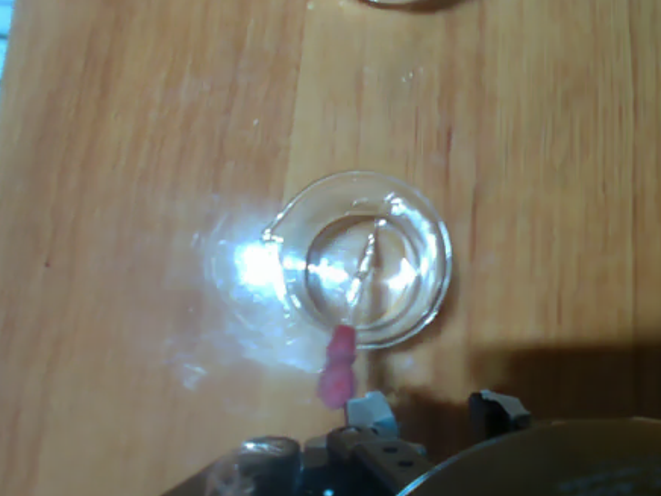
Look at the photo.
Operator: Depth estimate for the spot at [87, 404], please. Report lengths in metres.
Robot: About 0.358 m.
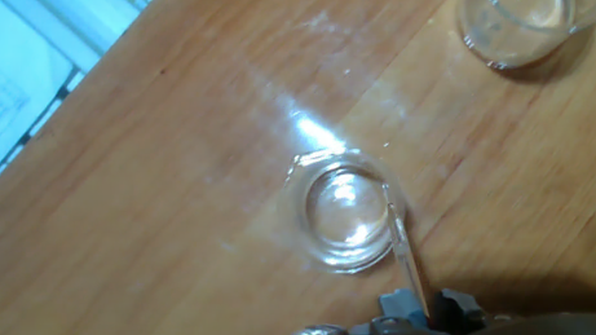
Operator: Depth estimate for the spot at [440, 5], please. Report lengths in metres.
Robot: About 0.384 m.
